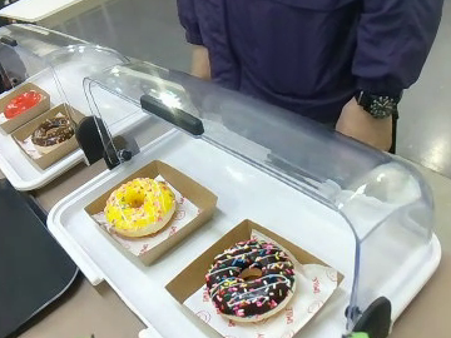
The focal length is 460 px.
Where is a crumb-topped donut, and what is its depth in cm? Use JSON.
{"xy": [249, 278], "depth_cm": 45.8}
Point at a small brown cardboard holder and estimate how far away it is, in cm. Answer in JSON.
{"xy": [147, 249], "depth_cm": 53.5}
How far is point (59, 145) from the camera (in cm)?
73.6
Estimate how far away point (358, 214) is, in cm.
31.9
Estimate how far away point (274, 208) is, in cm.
55.6
